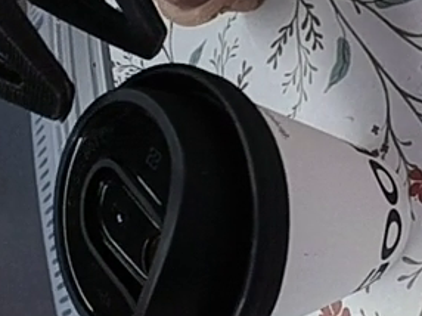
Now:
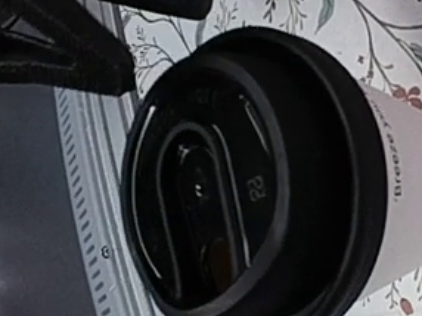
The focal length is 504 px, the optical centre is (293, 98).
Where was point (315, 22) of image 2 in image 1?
[326, 78]
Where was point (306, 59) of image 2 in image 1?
moved
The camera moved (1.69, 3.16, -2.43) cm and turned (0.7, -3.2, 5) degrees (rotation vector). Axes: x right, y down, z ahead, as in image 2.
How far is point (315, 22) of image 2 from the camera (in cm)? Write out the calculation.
Same point in image 1: (326, 78)
Lens distortion: small
Without the rotation = (326, 78) rotated by (-0.7, 3.2, -5) degrees = (353, 80)
Shift in y = 80 - 22 = 58 px
Pixels from centre = 80 - 98 = -18 px
Depth = (focal length * move down - pixels from centre * move ahead) / shift = (504 * 3.16 - (-18) * (-2.43)) / 58 = (1592.64 - 43.74) / 58 = 1548.9 / 58 = 26.7 cm
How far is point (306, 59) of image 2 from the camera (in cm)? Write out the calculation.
Same point in image 1: it moved, so can't triangulate
Depth by eye ≈ 11.5 cm
